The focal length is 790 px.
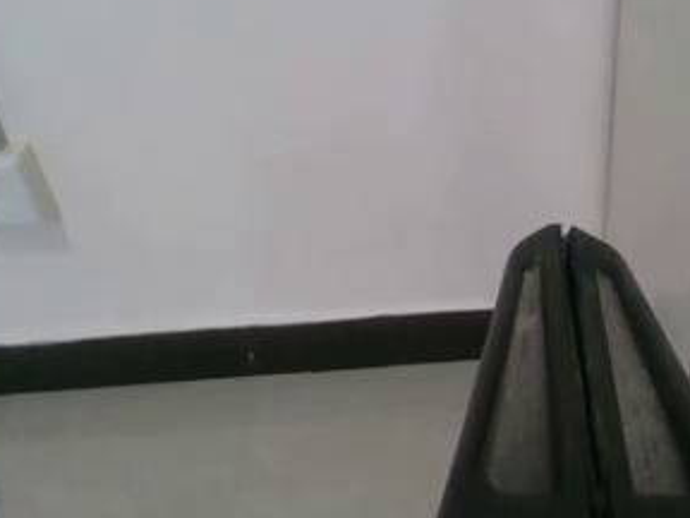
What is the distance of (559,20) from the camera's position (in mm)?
656

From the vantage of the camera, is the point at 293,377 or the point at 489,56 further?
the point at 293,377

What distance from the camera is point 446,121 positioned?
28.20 inches

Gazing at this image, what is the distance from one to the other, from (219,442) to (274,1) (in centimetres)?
44.1

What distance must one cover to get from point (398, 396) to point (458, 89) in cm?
33.3

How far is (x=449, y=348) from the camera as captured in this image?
85.0 cm

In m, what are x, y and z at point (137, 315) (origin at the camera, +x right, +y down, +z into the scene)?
(-0.208, 0.059, 0.861)

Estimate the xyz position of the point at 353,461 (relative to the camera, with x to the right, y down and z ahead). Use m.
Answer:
(0.010, 0.204, 0.797)

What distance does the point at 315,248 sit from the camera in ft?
2.635

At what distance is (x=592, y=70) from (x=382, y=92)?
189 millimetres

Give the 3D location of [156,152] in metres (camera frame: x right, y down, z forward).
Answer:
(-0.165, -0.096, 0.757)

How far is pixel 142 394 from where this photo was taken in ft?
2.960

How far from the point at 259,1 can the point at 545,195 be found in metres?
0.311

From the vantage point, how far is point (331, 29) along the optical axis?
0.681 metres

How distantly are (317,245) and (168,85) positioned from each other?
20.0 centimetres

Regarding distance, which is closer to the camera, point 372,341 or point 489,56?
point 489,56

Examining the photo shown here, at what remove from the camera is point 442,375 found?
851mm

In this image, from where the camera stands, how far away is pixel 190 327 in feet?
2.843

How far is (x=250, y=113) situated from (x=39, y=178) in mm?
203

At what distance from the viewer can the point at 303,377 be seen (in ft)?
2.887
